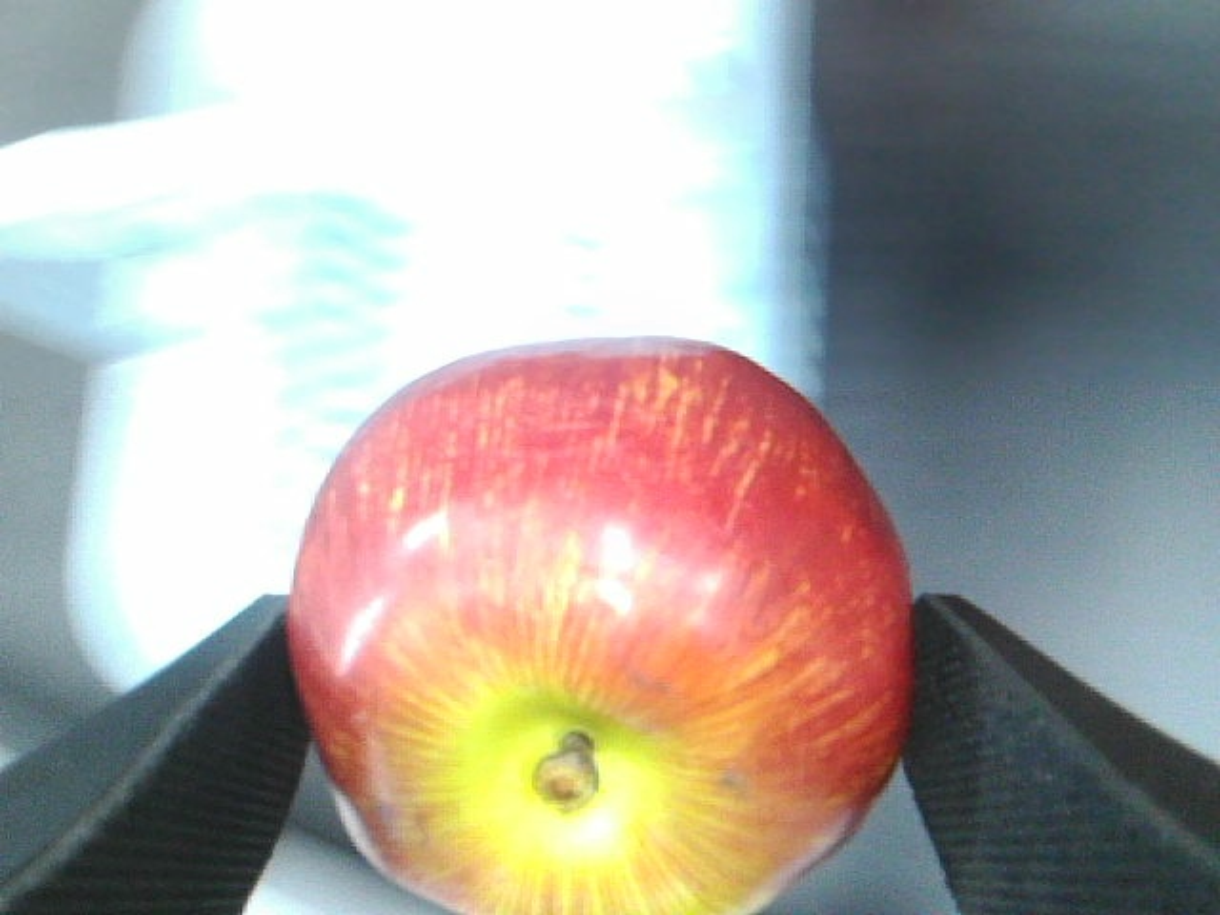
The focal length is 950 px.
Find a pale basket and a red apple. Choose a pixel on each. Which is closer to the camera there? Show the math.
Pale basket: pixel (477, 227), depth ~ 38.1 cm
Red apple: pixel (601, 630), depth ~ 10.0 cm
Compare the depths: 10.0 < 38.1
Closer to the camera: red apple
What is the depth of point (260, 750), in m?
0.10
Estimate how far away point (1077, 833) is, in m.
0.08
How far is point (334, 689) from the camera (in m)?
0.11
